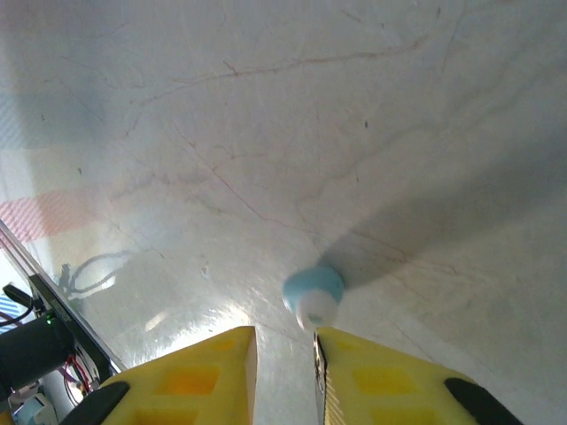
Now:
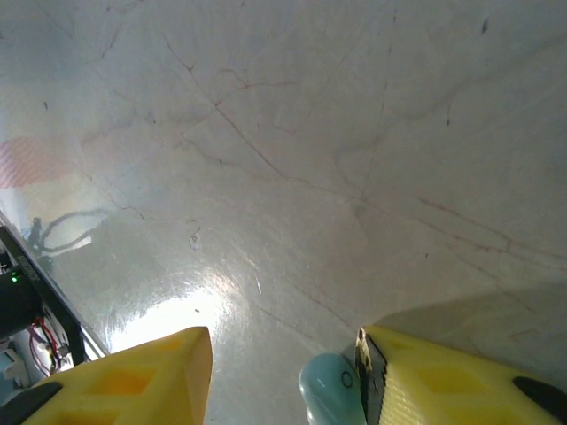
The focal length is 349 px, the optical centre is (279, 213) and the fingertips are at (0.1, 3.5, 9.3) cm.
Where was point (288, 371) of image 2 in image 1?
[283, 371]
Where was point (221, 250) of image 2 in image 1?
[225, 277]
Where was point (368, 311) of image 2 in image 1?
[331, 314]
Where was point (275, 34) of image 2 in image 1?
[248, 124]
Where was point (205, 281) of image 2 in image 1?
[215, 304]
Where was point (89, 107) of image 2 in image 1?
[117, 172]
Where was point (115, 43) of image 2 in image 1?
[136, 126]
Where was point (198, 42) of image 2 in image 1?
[197, 127]
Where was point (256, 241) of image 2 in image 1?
[250, 268]
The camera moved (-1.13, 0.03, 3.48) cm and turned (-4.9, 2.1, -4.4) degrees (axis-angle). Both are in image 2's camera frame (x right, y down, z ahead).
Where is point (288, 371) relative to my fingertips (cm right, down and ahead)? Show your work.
Same point in image 1: (283, 371)
Lens distortion: small
With the camera's turn undone = (283, 371) rotated by (4.9, -2.1, 4.4) degrees = (260, 336)
Disparity in y = 336 - 371 = -35 px
Pixels from centre = 336 - 213 = 123 px
Depth = (focal length · move down - pixels from centre · move ahead) / disparity = (349 · 0.03 - 123 · 3.48) / (-35) = (10.47 - 428.04) / (-35) = -417.57 / (-35) = 11.9 cm
Right of the camera = (x - centre x) · depth / focal length = (288 - 279) · 11.9 / 349 = 0.3 cm
Down from the camera = (y - centre y) · depth / focal length = (371 - 213) · 11.9 / 349 = 5.4 cm
Offset = (right, down, depth) - fingertips = (0.3, 5.4, 11.9) - (0.1, 3.5, 9.3) = (0.2, 1.9, 2.6) cm
Between the fingers? no
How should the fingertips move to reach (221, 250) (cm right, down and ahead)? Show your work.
Same point in image 1: (225, 277)
Lens distortion: small
With the camera's turn undone = (225, 277) rotated by (4.9, -2.1, 4.4) degrees = (209, 242)
Disparity in x = 209 - 221 = -12 px
Pixels from centre = 209 - 279 = -70 px
Depth = (focal length · move right - pixels from centre · move ahead) / disparity = (349 · (-1.13) - (-70) · 3.48) / (-12) = (-394.37 - (-243.6)) / (-12) = -150.77 / (-12) = 12.6 cm
Right of the camera = (x - centre x) · depth / focal length = (221 - 279) · 12.6 / 349 = -2.1 cm
Down from the camera = (y - centre y) · depth / focal length = (250 - 213) · 12.6 / 349 = 1.3 cm
Offset = (right, down, depth) - fingertips = (-2.1, 1.3, 12.6) - (0.1, 3.5, 9.3) = (-2.2, -2.2, 3.3) cm
Between the fingers? no
